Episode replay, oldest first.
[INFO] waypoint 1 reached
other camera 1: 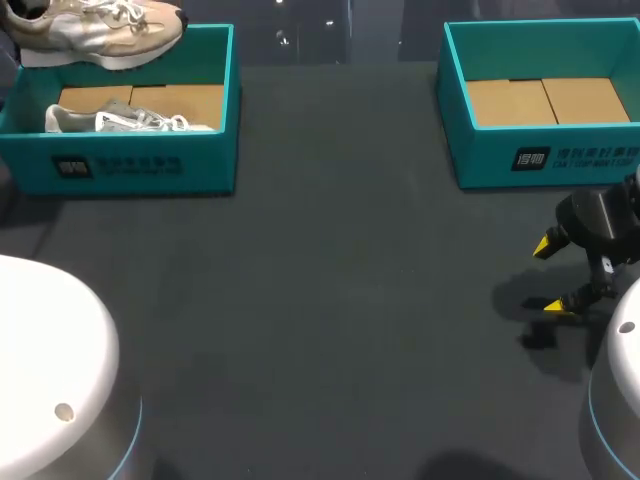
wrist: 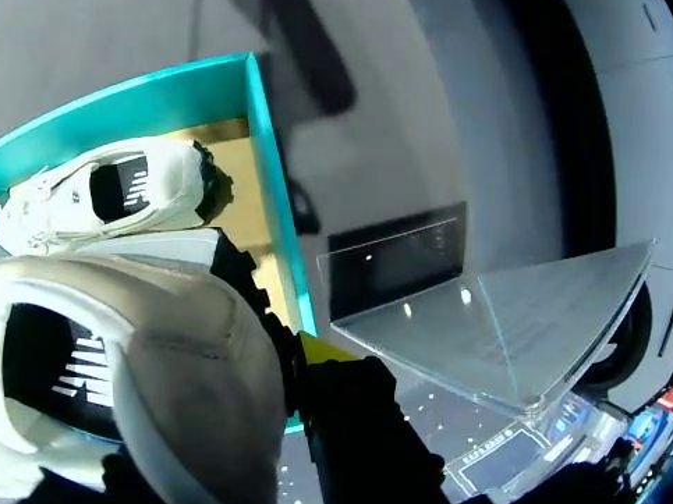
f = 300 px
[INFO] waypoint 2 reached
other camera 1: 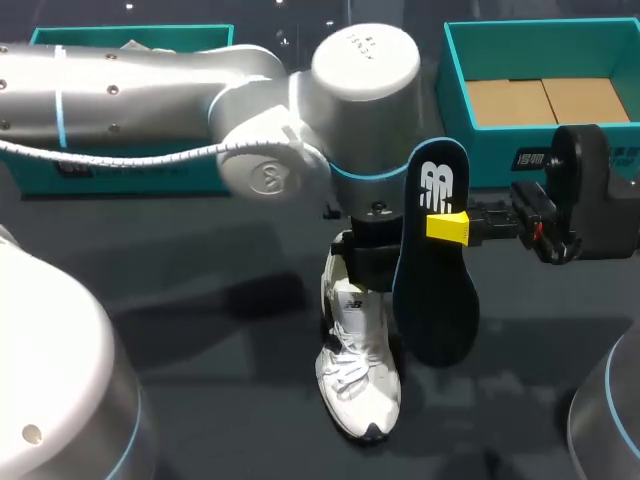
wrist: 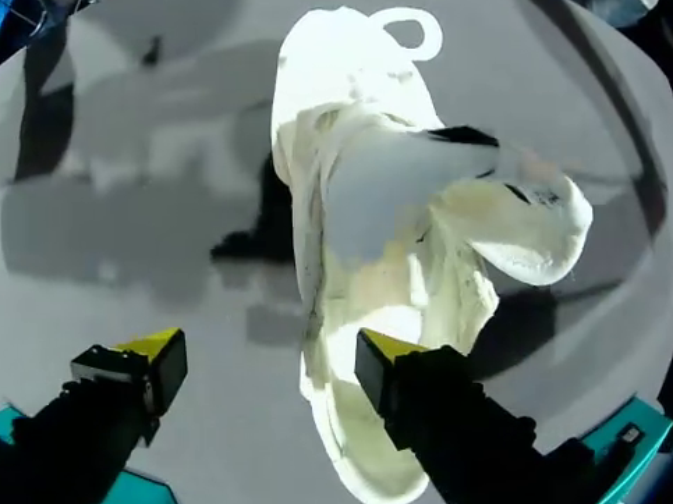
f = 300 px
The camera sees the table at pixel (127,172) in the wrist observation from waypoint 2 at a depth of 192 millimetres.
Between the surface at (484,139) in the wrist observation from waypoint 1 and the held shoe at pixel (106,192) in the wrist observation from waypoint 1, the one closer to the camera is the held shoe at pixel (106,192) in the wrist observation from waypoint 1.
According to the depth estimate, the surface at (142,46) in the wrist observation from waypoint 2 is 178 millimetres from the camera.
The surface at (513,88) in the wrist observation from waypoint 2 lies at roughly 202 millimetres from the camera.
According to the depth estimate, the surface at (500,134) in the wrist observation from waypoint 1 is 404 millimetres from the camera.
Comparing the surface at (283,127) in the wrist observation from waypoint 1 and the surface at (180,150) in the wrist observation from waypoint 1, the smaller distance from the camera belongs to the surface at (180,150) in the wrist observation from waypoint 1.
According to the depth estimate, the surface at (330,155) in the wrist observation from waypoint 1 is 329 millimetres from the camera.
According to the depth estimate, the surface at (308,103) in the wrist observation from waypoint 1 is 311 millimetres from the camera.
